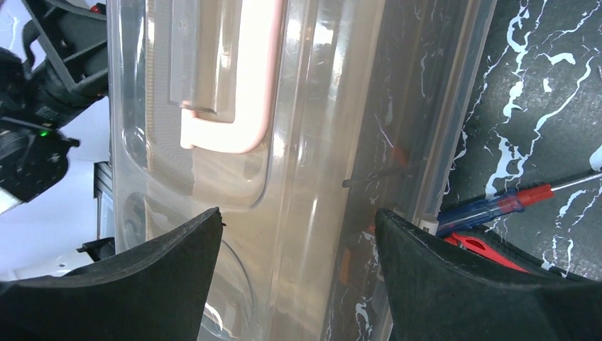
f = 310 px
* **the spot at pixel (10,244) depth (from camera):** 25.9 inches
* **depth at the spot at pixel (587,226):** 9.3 inches
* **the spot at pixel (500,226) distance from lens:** 10.7 inches
